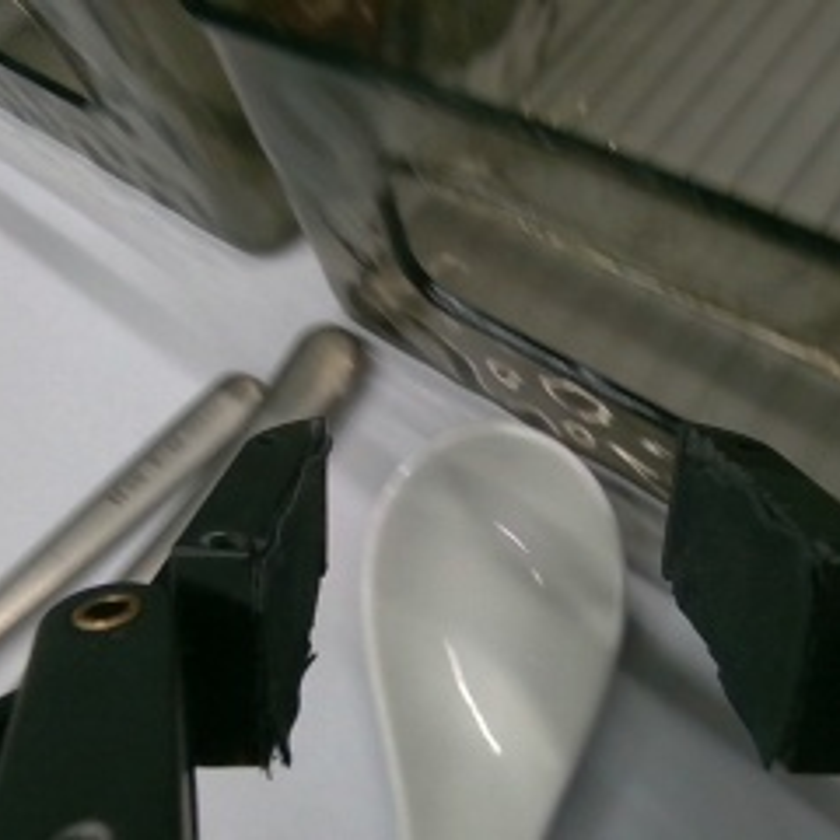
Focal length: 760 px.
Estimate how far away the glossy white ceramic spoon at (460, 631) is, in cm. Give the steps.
True span ≈ 4.0 cm
Opposite edges: (369, 631), (621, 631)
Span in pixels = 621 - 369 = 252 px
Depth = focal length × true span / span in pixels = 760 × 4.0 / 252 = 12.1 cm
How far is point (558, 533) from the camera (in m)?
0.121
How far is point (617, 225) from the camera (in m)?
0.081
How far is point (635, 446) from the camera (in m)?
0.122
